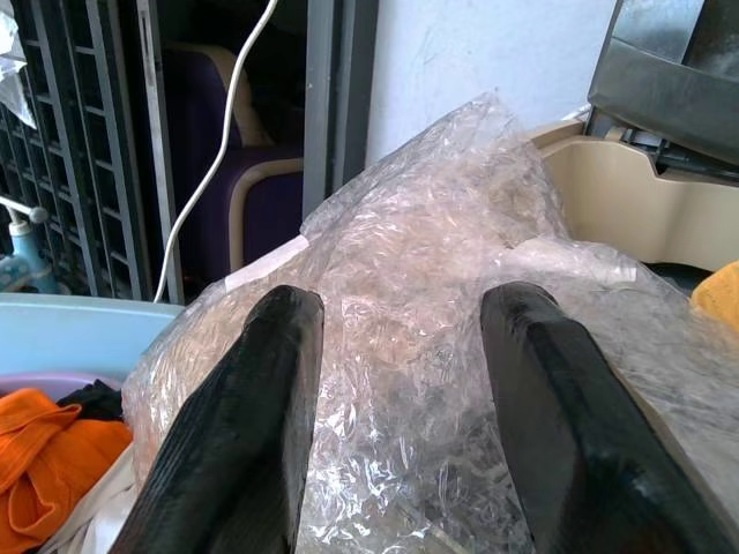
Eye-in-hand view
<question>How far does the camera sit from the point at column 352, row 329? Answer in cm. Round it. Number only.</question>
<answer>13</answer>
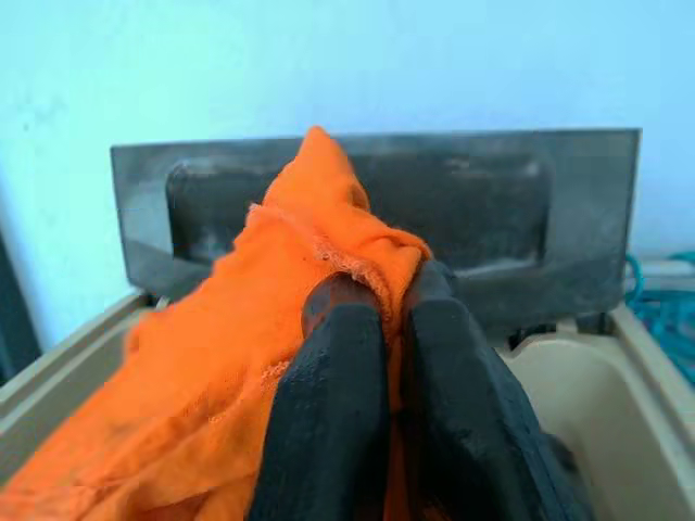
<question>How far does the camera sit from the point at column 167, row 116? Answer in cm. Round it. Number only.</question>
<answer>54</answer>
